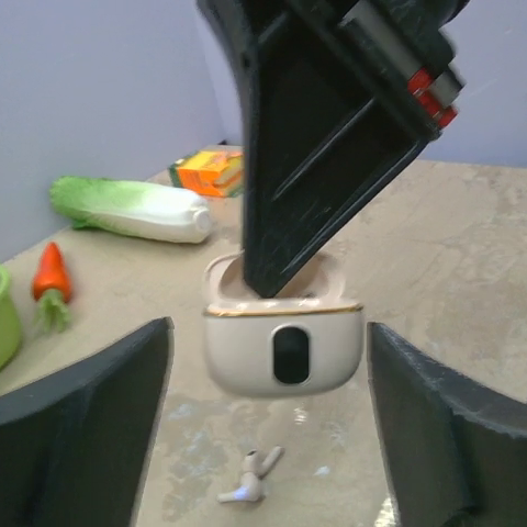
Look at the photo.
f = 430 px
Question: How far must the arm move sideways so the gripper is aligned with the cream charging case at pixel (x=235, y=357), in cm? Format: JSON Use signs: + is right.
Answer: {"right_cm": -0.9}

